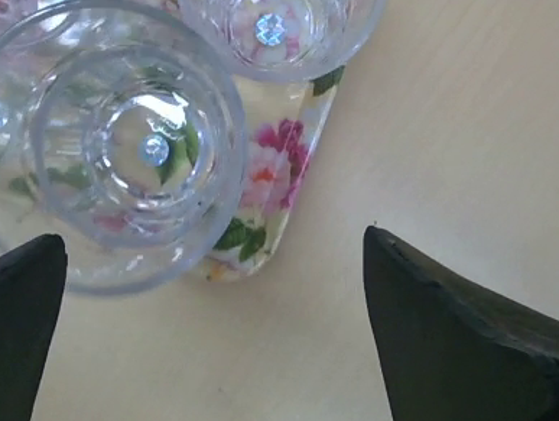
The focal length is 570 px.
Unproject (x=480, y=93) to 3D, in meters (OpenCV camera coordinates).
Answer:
(0.085, -0.050, 0.248)

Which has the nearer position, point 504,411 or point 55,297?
point 504,411

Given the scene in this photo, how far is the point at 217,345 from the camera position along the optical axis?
0.26 meters

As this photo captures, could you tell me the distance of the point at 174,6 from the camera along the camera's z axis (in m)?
0.24

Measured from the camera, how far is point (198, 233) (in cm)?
24.4

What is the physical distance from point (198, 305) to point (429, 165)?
117 millimetres

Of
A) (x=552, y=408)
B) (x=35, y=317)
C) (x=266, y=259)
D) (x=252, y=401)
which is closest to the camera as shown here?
(x=552, y=408)

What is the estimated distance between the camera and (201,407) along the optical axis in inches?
10.11

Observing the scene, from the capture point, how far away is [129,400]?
0.26 meters

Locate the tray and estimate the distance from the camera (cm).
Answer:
[276,161], 24.5 cm

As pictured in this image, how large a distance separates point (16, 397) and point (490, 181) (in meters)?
0.20

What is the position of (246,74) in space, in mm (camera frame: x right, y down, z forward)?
(-14, -58, 239)

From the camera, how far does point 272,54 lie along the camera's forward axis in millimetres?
239

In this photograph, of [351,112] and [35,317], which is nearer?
[35,317]

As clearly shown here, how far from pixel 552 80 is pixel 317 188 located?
110 mm

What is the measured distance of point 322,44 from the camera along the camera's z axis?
23.8 cm

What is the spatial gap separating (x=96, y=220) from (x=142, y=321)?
0.05m

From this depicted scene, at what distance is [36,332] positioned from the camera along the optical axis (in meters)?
0.12
